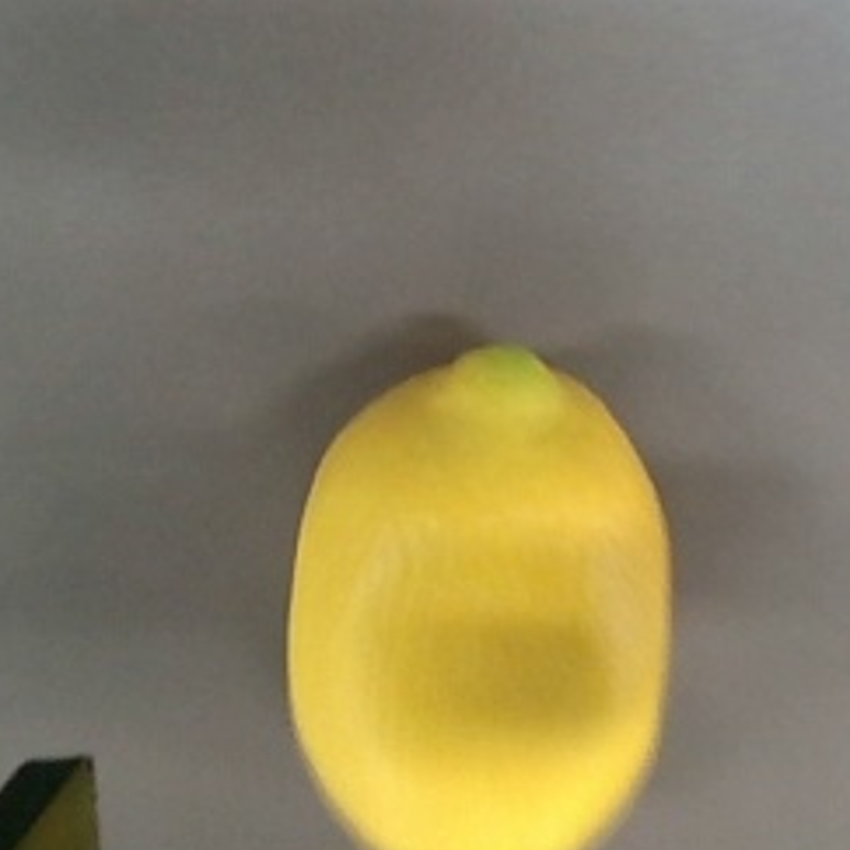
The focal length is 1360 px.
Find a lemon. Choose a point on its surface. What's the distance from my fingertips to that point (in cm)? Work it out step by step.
Where the fingertips would meet: at (497, 774), depth ≈ 16.4 cm
Lemon: at (480, 592), depth ≈ 19.7 cm
Ahead = object depth - fingertip depth = 19.7 - 16.4 = 3.3 cm
Right of the fingertips ≈ -0.5 cm
Down from the fingertips ≈ -1.4 cm
Straight-line distance = sqrt(ahead^2 + right^2 + down^2) = sqrt(3.3^2 + (-0.5)^2 + (-1.4)^2) = 3.6 cm
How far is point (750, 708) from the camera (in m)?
0.261
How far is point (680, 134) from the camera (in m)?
0.233
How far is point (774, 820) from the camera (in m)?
0.267
